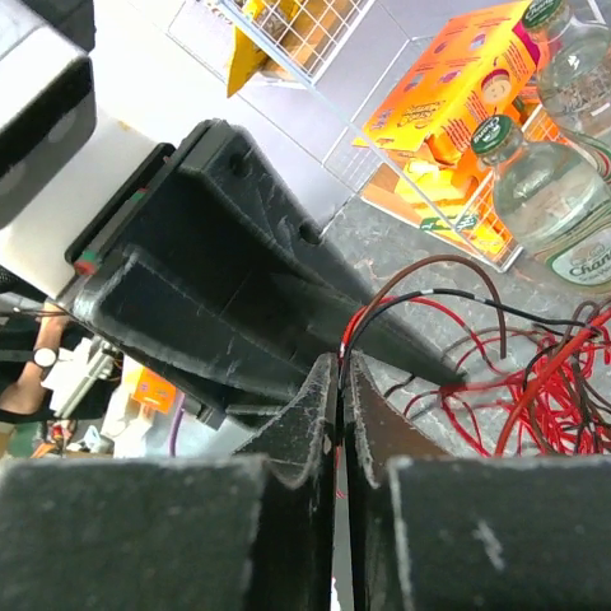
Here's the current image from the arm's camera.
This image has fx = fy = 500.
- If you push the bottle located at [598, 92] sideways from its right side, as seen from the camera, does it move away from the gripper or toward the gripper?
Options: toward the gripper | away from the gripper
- toward the gripper
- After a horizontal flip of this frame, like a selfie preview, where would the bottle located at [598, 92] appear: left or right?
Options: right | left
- left
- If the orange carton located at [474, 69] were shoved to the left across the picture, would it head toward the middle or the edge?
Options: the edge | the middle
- the middle
